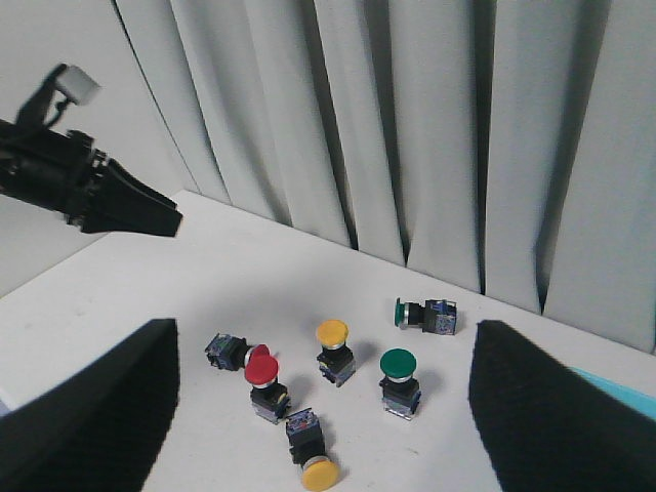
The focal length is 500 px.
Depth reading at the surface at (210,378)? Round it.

~65 centimetres

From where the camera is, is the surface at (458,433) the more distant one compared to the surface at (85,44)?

Nope

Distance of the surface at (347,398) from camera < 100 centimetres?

Yep

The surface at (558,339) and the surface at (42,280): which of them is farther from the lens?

The surface at (42,280)

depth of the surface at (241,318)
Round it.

~73 centimetres

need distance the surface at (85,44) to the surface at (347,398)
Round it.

~68 centimetres

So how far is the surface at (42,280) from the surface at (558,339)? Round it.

~81 centimetres

